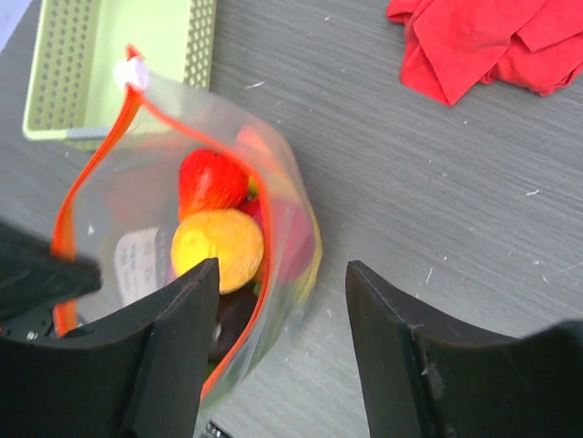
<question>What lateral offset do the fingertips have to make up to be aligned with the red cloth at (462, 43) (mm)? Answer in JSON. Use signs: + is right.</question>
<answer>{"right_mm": 179}</answer>
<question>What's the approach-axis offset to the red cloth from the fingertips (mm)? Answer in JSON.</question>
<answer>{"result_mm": 285}</answer>
